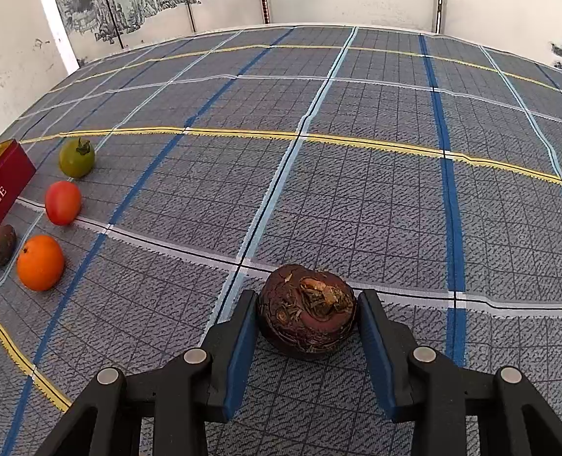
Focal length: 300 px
Which is the more faraway one, the dark brown round fruit located at (307, 311) or the surface at (509, 12)?
A) the dark brown round fruit located at (307, 311) B) the surface at (509, 12)
B
Camera-to-surface at (270, 266) range?
A) 14.7 centimetres B) 69.5 centimetres C) 31.9 centimetres D) 6.7 centimetres
A
So how far away from us is the surface at (367, 132) in this picture?
A) 20.5 centimetres B) 12.4 centimetres
A
